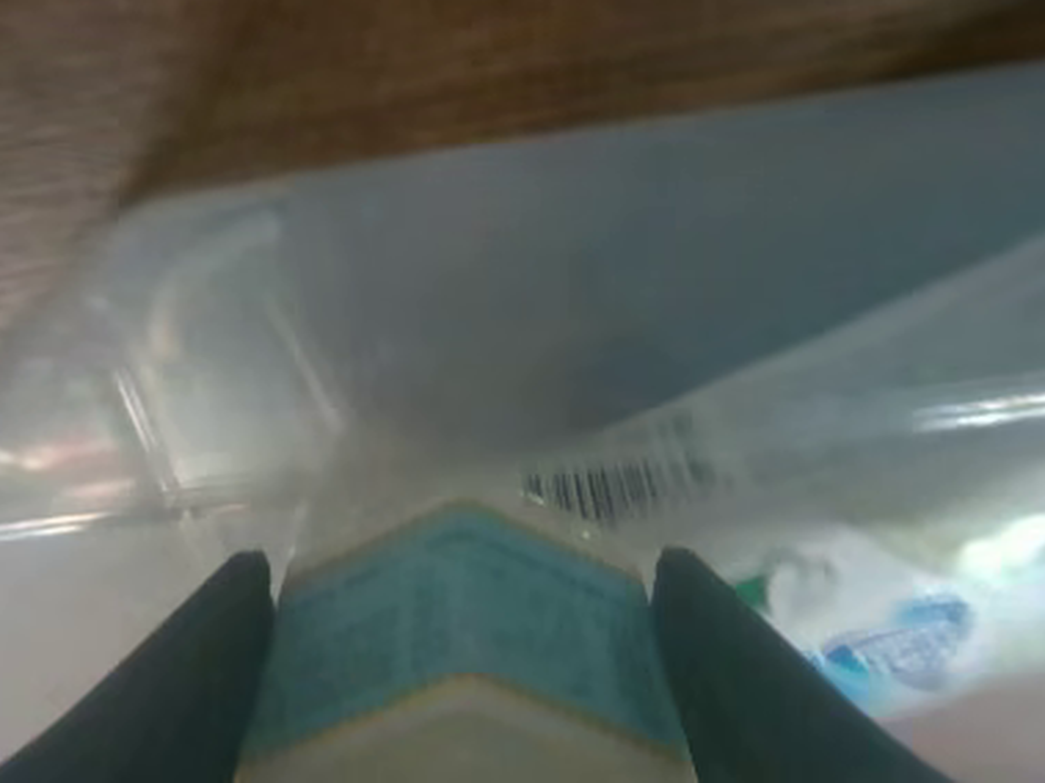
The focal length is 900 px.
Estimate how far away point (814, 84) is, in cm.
11.4
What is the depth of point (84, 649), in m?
0.17
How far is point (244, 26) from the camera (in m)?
0.11
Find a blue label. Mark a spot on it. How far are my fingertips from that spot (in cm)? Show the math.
Where the fingertips would meet: pixel (466, 606), depth ~ 9.5 cm
Blue label: pixel (461, 599), depth ~ 7.7 cm
Ahead = object depth - fingertip depth = 7.7 - 9.5 = -1.8 cm
Right of the fingertips ~ 0.0 cm
Down from the fingertips ~ -0.7 cm
Total distance = sqrt(ahead**2 + right**2 + down**2) = sqrt((-1.8)**2 + 0.0**2 + (-0.7)**2) = 1.9 cm
